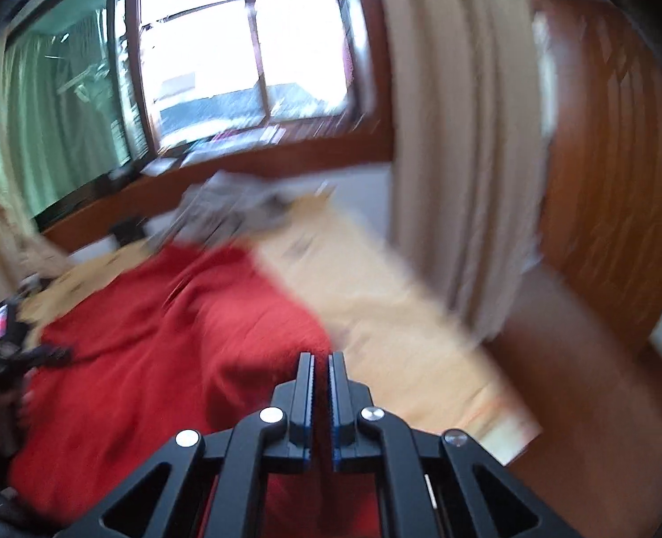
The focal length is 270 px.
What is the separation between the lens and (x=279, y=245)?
502 millimetres

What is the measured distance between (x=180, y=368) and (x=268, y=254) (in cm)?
26.3

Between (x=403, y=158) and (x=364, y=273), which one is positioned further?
(x=403, y=158)

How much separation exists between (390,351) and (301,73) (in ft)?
2.602

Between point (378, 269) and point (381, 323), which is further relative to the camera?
point (378, 269)

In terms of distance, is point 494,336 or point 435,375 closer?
point 435,375

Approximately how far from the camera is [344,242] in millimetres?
479

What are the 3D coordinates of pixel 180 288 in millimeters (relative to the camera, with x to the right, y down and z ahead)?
(-230, 26, 374)

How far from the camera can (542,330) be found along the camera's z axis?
3.697ft

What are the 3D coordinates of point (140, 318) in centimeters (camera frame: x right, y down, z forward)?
(-28.6, 6.9, 33.4)

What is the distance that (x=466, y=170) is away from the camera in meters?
0.597

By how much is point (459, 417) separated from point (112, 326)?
48.1cm

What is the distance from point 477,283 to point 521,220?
0.927ft

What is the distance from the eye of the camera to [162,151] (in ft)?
2.124

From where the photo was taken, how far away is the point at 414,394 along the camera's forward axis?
229 millimetres

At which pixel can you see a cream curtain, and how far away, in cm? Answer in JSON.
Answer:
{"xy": [454, 165], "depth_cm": 60.9}

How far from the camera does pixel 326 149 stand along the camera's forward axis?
66.8 cm

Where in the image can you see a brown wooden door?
(610, 165)

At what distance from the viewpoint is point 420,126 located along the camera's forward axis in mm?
633
